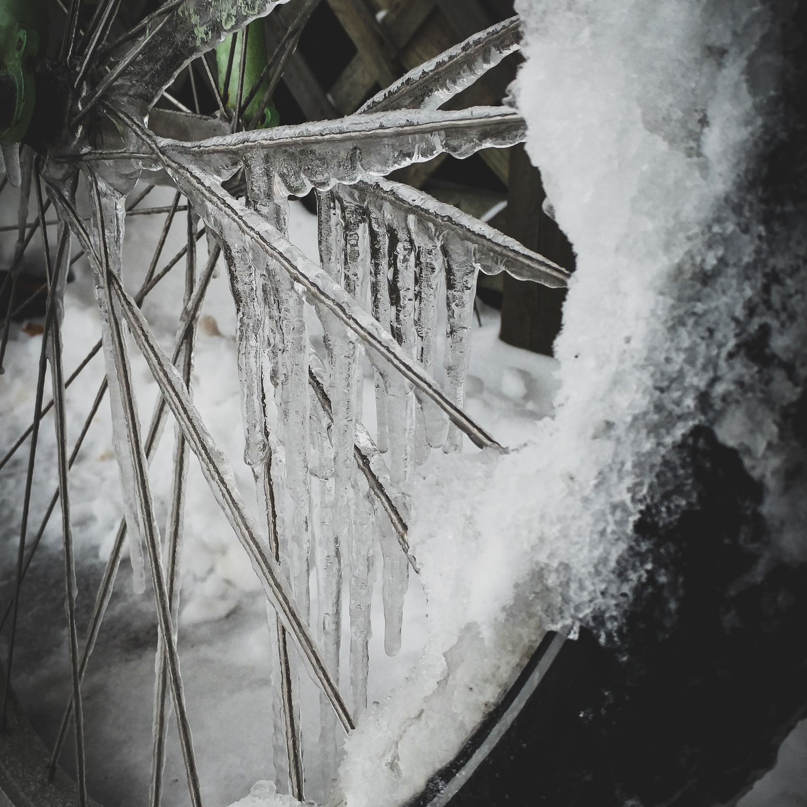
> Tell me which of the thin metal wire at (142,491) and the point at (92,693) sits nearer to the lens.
thin metal wire at (142,491)
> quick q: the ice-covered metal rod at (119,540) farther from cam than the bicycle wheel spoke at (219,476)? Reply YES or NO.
YES.
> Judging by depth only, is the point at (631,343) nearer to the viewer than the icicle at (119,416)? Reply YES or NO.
YES.
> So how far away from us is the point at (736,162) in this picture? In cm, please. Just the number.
16.7
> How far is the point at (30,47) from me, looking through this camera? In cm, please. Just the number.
30.3
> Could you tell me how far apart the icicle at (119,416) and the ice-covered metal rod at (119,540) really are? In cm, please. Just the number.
5.5
